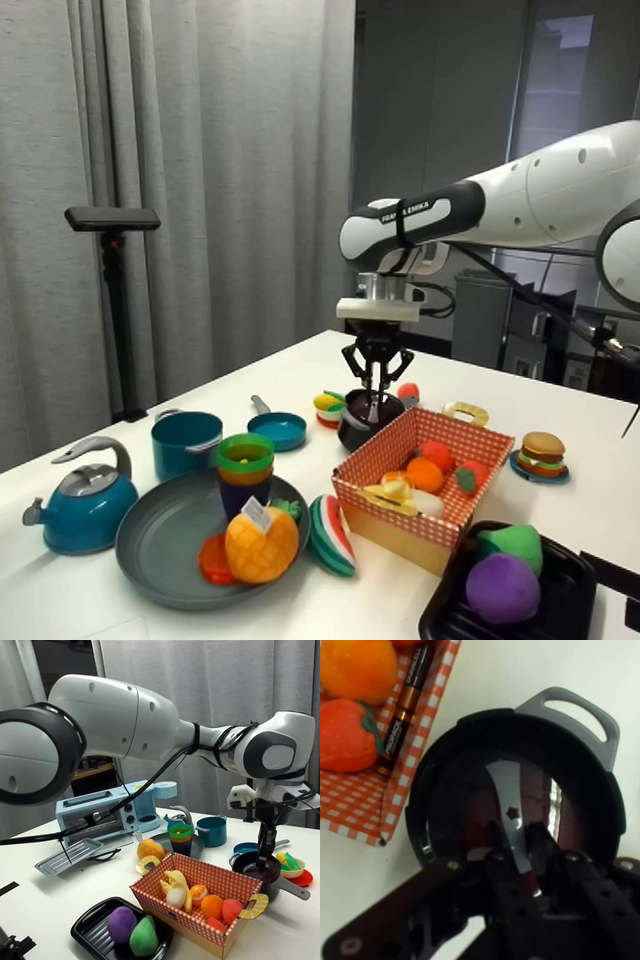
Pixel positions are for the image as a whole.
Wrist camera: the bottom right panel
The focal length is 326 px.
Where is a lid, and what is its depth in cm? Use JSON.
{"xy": [508, 786], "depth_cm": 17.8}
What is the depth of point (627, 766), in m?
0.251
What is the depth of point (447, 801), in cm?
18.6
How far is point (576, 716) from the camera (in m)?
0.248
